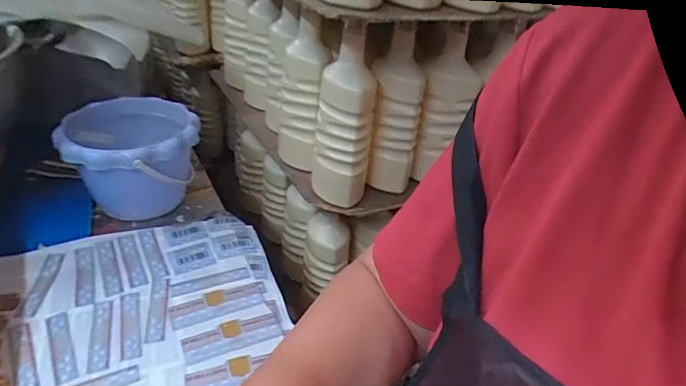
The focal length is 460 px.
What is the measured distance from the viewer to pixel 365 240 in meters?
0.761

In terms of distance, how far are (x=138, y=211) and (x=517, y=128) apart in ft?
1.568

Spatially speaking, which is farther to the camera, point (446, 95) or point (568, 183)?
point (446, 95)

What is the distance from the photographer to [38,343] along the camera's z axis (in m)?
0.425

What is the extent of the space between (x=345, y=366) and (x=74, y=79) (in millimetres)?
612

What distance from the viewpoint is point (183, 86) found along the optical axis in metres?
1.396

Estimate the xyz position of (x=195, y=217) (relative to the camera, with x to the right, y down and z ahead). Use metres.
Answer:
(-0.194, 0.032, 0.611)

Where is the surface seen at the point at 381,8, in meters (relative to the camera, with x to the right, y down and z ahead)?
(0.040, -0.195, 0.490)

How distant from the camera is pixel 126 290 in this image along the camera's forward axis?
1.605 feet

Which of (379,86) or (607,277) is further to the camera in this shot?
(379,86)

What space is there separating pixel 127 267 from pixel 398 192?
1.221ft

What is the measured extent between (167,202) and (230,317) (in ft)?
0.633

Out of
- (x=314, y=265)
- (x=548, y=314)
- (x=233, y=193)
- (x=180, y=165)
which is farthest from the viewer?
(x=233, y=193)

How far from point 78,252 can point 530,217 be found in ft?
1.601

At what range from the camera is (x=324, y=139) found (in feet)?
1.976

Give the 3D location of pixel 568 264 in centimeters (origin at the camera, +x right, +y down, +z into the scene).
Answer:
(10.5, 3.3, 21.6)

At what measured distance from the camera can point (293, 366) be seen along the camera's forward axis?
10.52 inches

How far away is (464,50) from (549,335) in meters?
0.503

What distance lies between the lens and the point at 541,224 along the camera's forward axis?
0.743 ft

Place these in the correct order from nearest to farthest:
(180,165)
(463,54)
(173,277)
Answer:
(173,277) → (180,165) → (463,54)

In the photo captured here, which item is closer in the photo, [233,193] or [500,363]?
[500,363]

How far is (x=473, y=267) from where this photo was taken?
258 millimetres

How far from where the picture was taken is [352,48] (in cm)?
56.5
